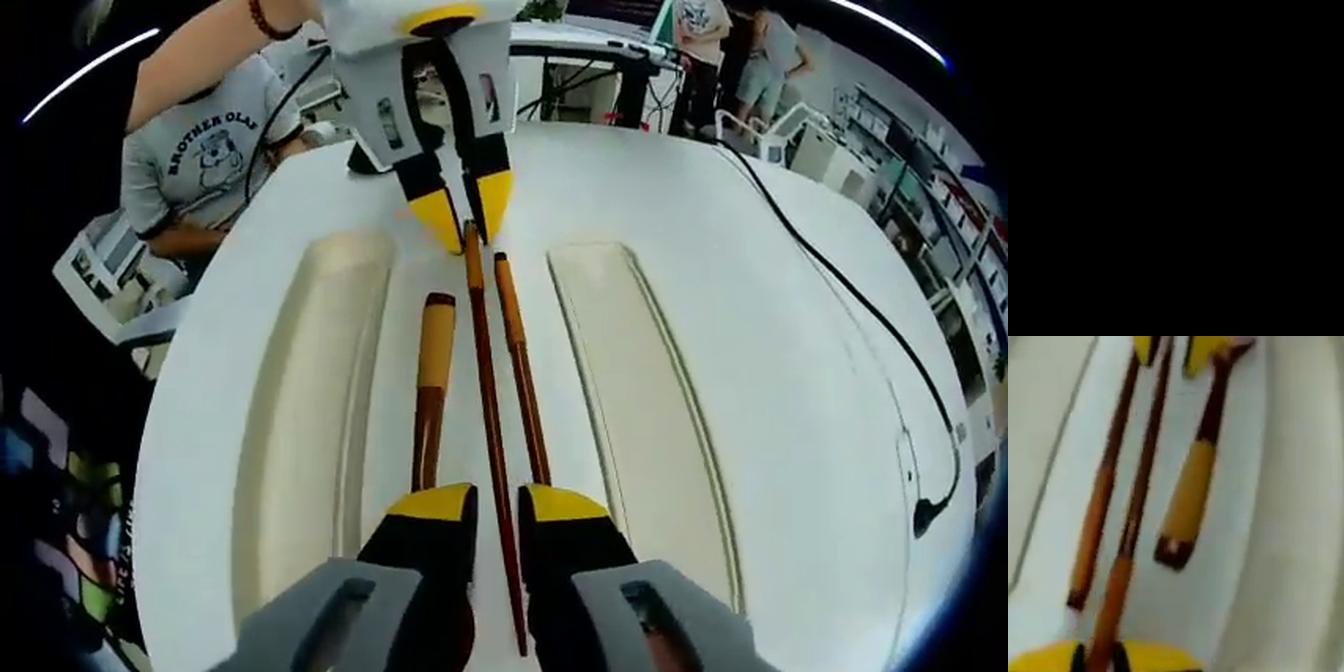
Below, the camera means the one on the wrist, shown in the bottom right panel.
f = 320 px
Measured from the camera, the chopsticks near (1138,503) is 13.1 cm away.
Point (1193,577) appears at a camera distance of 12.8 cm.
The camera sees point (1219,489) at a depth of 13.9 cm.
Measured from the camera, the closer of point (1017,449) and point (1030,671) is point (1030,671).
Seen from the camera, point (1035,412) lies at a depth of 13.9 cm.
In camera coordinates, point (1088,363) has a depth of 15.1 cm.
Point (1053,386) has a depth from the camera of 14.4 cm.
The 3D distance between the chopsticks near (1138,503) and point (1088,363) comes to 8.3 cm.
